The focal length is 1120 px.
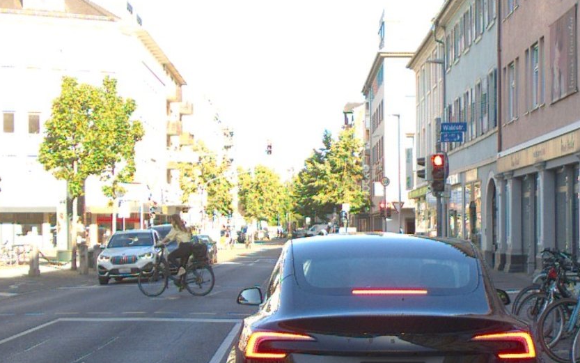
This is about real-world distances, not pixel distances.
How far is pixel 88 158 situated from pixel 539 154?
63.0ft

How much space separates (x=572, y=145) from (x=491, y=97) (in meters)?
13.5

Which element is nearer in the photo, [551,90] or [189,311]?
[189,311]

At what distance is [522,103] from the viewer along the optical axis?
117ft

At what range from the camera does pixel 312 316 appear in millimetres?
5776

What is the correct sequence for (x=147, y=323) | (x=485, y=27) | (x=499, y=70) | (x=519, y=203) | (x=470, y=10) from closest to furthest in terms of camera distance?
1. (x=147, y=323)
2. (x=519, y=203)
3. (x=499, y=70)
4. (x=485, y=27)
5. (x=470, y=10)

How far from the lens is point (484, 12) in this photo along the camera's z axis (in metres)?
43.2

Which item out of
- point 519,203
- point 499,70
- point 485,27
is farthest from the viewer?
point 485,27

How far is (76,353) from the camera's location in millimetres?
13990

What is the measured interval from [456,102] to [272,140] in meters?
16.4

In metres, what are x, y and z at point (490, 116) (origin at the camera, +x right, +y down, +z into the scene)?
(7.54, -2.34, 42.00)

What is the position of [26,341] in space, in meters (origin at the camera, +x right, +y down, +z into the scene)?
(-3.70, 2.13, 15.92)

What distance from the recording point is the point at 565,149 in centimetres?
2945

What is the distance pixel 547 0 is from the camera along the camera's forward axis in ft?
105

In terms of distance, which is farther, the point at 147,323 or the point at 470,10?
the point at 470,10

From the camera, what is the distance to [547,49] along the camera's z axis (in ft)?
105

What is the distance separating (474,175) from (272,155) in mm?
21005

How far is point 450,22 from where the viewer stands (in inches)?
2092

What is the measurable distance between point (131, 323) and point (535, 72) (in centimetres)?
1967

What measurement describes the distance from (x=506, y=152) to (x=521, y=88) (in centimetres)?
299

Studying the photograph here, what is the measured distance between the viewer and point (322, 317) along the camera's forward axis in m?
5.90

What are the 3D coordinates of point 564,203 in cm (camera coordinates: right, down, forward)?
(791, 59, 3209)
